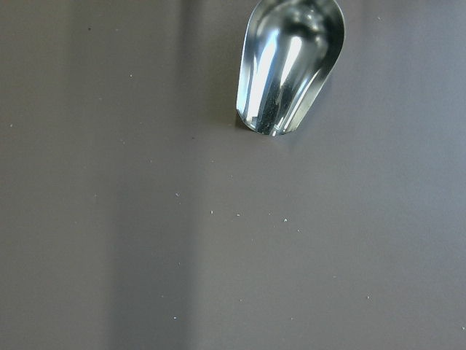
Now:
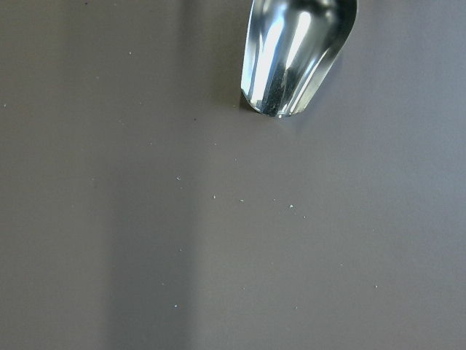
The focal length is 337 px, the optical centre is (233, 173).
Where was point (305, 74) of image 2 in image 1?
[297, 95]
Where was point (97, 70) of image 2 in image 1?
[99, 91]
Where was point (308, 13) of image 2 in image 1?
[299, 37]
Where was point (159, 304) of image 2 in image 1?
[159, 316]
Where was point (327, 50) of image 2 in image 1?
[317, 72]
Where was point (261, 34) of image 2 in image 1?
[255, 57]
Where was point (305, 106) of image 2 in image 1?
[297, 125]
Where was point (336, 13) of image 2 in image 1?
[326, 37]
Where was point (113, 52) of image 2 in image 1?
[115, 75]
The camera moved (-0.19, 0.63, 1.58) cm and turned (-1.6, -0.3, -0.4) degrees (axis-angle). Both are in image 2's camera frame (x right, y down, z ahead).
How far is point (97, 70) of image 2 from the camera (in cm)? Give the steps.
Same point in image 1: (99, 91)
Lens distortion: small
With the camera's turn undone = (99, 91) rotated by (1.6, 0.3, 0.4) degrees = (101, 80)
Disparity in y = 80 − 70 = 10 px
Pixels from centre = 80 − 173 = -93 px
Depth = (focal length × move down − pixels from centre × move ahead) / disparity = (337 × 0.63 − (-93) × 1.58) / 10 = (212.31 − (-146.94)) / 10 = 359.25 / 10 = 35.9 cm
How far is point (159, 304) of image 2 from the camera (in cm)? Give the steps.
Same point in image 1: (159, 316)
Lens distortion: small
With the camera's turn undone = (159, 316) rotated by (1.6, 0.3, 0.4) degrees = (161, 304)
Disparity in x = 161 − 159 = 2 px, too small to triangulate
Depth ≈ 35.1 cm
